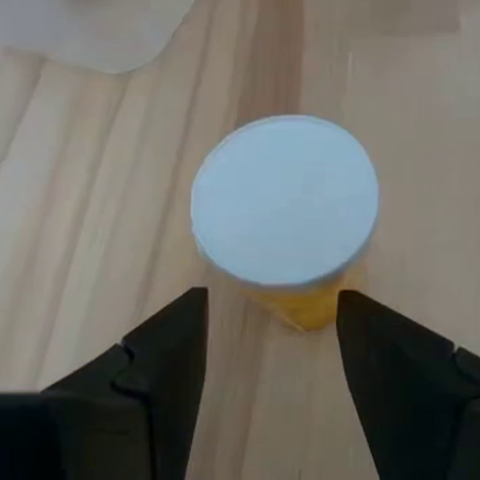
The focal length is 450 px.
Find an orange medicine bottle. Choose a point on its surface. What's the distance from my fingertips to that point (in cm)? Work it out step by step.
Where the fingertips would meet: at (281, 315), depth ≈ 11.0 cm
Orange medicine bottle: at (283, 213), depth ≈ 10.5 cm
Forward = object depth - fingertip depth = 10.5 - 11.0 = -0.5 cm
Right of the fingertips ≈ 0.0 cm
Down from the fingertips ≈ -2.5 cm
Distance = sqrt(forward^2 + right^2 + down^2) = sqrt((-0.5)^2 + 0.0^2 + (-2.5)^2) = 2.5 cm
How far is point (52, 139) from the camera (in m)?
0.220
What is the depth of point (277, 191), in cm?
10.7
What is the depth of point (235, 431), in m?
0.149
